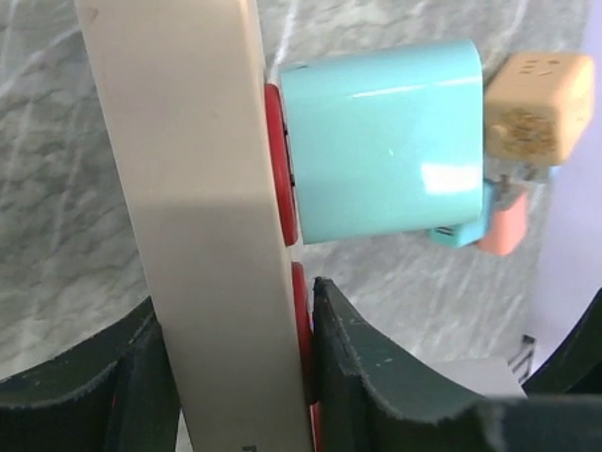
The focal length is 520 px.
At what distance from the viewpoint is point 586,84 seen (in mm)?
356

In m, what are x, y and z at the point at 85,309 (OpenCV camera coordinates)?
(-0.078, 0.030, 0.183)

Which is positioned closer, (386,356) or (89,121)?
(386,356)

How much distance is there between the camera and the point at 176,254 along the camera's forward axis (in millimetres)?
94

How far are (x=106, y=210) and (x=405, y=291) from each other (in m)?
0.239

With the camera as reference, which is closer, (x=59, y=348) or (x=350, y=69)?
(x=350, y=69)

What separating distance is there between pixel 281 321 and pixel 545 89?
313mm

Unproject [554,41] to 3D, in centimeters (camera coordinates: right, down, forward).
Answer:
(21.6, -15.7, 45.2)

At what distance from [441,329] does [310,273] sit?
197mm

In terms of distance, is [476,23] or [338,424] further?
[476,23]

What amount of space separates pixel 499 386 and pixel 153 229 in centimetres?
11.1

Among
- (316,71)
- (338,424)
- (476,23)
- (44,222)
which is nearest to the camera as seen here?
(338,424)

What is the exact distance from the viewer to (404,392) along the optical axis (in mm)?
73

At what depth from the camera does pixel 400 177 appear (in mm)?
109

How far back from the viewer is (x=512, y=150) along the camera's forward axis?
1.249ft

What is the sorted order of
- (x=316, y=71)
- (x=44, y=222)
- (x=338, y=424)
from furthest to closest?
(x=44, y=222)
(x=316, y=71)
(x=338, y=424)

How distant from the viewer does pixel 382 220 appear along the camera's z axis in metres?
0.112

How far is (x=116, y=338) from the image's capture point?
9.5 cm

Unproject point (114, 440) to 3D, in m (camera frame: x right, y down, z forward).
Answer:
(-0.027, 0.031, 0.073)

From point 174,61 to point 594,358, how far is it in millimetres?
168

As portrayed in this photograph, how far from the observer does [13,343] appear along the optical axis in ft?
0.546

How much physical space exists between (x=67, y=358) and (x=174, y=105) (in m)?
0.046

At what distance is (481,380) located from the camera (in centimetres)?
15.3
